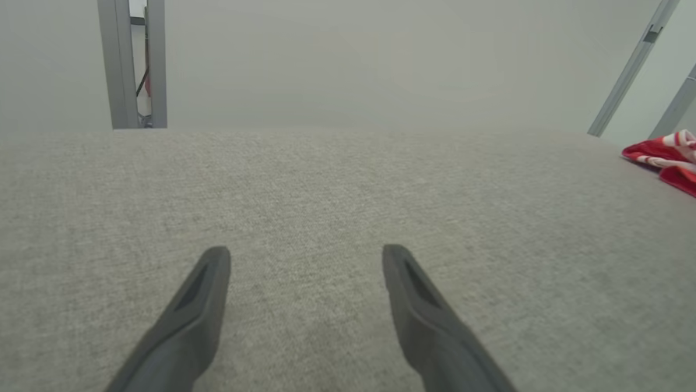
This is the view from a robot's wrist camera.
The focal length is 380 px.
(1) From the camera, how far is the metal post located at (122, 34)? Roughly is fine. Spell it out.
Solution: seventeen inches
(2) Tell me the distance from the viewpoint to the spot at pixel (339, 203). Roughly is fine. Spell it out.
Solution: seven inches
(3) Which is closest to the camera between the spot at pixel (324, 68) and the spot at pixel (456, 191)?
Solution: the spot at pixel (456, 191)
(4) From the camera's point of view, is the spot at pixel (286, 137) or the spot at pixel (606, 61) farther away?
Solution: the spot at pixel (606, 61)
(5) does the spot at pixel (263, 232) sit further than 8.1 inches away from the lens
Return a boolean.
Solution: false
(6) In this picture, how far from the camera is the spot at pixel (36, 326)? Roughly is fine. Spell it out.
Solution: four inches
